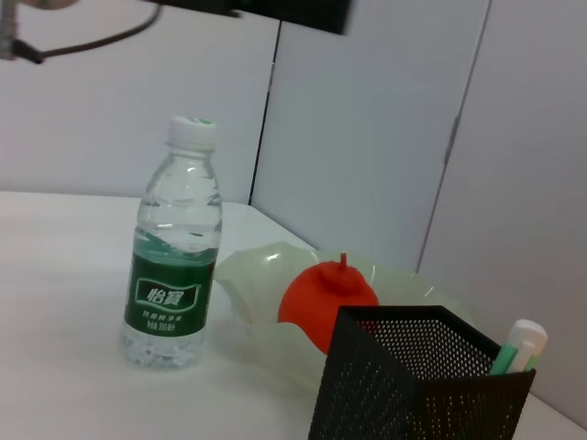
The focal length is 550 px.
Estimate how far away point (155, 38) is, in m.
0.77
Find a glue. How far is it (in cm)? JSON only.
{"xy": [520, 345], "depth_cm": 26.0}
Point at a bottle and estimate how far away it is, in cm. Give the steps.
Position in the image: (175, 260)
Opposite edges: (155, 368), (196, 119)
Apparent span = √((196 - 155)² + (368 - 119)²) = 252 px
Real span ≈ 17.9 cm
Depth = focal length × real span / apparent span = 550 × 17.9 / 252 = 39.1 cm
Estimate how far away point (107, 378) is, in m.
0.38
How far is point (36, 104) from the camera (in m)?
0.73
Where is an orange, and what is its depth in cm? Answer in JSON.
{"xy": [329, 297], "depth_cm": 45.9}
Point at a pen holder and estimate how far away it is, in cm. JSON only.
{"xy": [408, 385], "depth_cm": 23.7}
